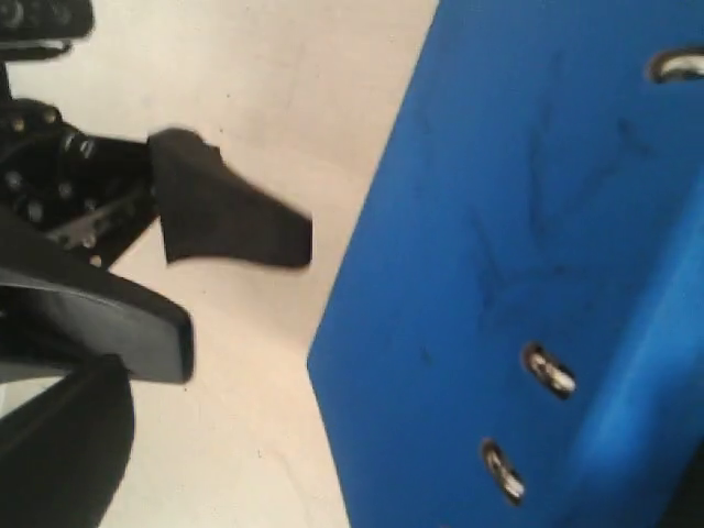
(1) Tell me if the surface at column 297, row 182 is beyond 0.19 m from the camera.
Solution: Yes.
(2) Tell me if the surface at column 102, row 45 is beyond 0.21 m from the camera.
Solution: Yes.
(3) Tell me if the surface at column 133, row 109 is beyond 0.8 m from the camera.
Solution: No.
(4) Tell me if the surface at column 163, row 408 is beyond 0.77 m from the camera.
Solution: No.
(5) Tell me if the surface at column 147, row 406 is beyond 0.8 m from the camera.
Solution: No.
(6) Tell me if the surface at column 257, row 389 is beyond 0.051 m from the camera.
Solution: Yes.
